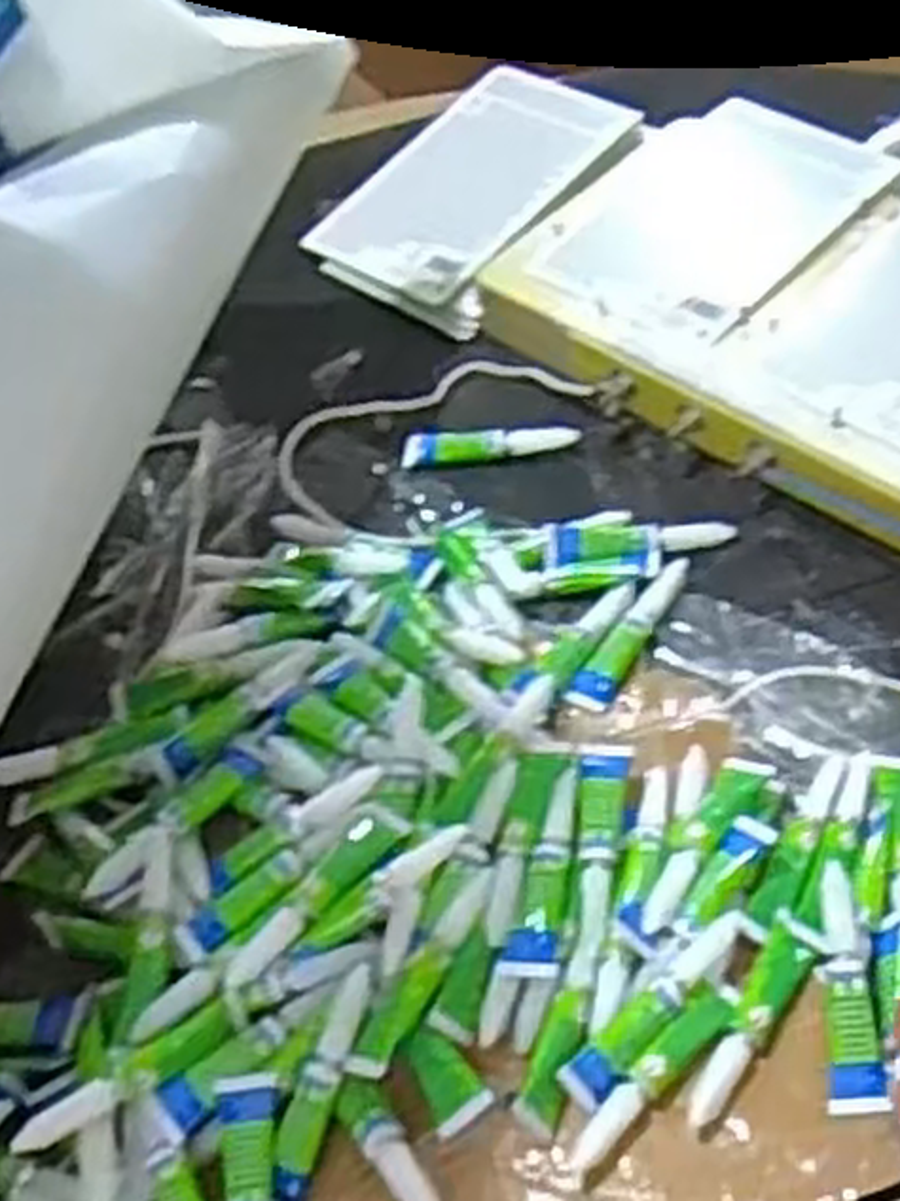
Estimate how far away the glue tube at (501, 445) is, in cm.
70.2
